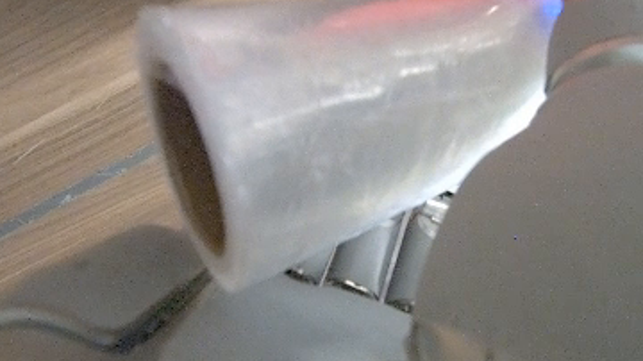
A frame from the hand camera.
Tell me the distance between the camera and the spot at pixel <70, 88>. Measure in meters. Leave out the unit.
0.282

Camera-to-spot at pixel <122, 170> range? Measure in meters. Leave out the unit.
0.387

Looking at this photo, is the spot at pixel <24, 134> or the spot at pixel <91, 15> farther from where the picture was taken?
spot at pixel <24, 134>

Estimate how far the spot at pixel <24, 134> lies from the spot at pixel <70, 88> in the physical scene. Measure in meters. Leave out the unit.
0.052

distance from camera to the spot at pixel <36, 24>? Measure in meters. Leave out the unit.
0.235

what depth is the spot at pixel <6, 81> at
Measure in meters. Leave out the unit.
0.259

Distance from the spot at pixel <36, 24> to the spot at pixel <6, 81>? Measure in meters. Leave out the unit.
0.046

I want to know how far the spot at pixel <154, 154> is from the camera. Measure in meters. Leave out the unit.
0.386

